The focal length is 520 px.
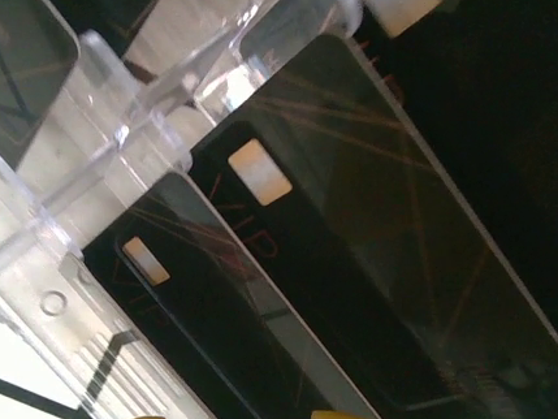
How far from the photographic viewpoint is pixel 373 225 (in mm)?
87

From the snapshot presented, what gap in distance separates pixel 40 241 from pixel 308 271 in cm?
8.7

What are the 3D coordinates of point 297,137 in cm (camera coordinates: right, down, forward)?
(0.3, -1.2, 8.5)

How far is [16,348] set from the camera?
0.452 feet

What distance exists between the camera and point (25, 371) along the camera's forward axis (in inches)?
5.44

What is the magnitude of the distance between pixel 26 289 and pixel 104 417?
0.044 m

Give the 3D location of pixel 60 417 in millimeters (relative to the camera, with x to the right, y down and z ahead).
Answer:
(-64, 61, 140)

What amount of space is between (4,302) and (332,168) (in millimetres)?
106

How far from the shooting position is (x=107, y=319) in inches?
5.77

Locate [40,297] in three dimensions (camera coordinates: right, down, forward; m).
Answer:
(-0.069, 0.025, 0.141)

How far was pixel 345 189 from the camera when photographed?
0.086m

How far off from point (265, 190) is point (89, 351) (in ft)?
0.287

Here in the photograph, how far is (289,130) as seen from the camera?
8.5cm

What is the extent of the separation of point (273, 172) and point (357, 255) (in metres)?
0.021

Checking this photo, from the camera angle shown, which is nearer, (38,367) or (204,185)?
(204,185)

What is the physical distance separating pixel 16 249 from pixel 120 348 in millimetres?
42

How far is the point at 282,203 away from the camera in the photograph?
0.091 meters

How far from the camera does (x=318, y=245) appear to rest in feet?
0.305

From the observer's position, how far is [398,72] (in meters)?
0.085

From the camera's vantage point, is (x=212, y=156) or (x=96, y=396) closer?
(x=212, y=156)
